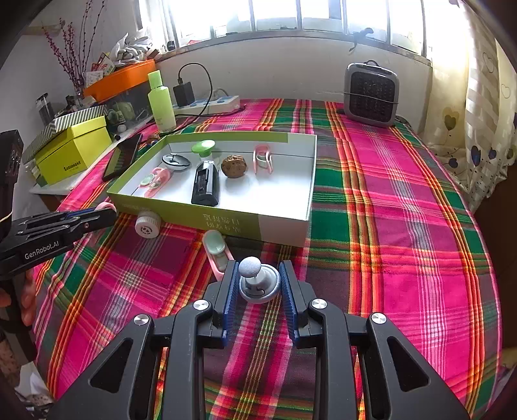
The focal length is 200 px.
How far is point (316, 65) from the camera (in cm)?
44.6
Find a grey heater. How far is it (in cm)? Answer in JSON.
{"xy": [370, 92], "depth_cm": 28.8}
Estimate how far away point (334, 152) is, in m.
0.27
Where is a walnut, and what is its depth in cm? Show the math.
Location: (234, 166)
Endpoints: (222, 171), (245, 161)
Size in the image = √((245 - 222)² + (171 - 161)²) = 25 px
Actual size ≈ 2.9 cm
Depth = focal length × actual size / size in the image = 200 × 2.9 / 25 = 23.2 cm
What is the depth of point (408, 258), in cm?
14.2
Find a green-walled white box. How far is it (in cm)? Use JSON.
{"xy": [257, 194], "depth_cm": 21.6}
